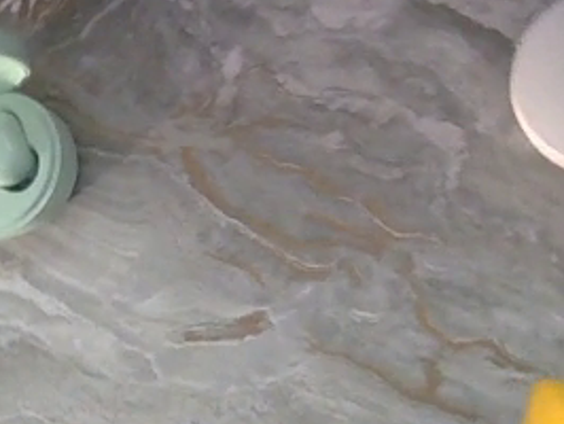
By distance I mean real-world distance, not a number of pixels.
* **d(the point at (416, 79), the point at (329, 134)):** 0.026m
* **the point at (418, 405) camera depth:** 0.206m
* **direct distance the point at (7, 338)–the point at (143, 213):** 0.055m
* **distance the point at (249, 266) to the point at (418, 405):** 0.054m
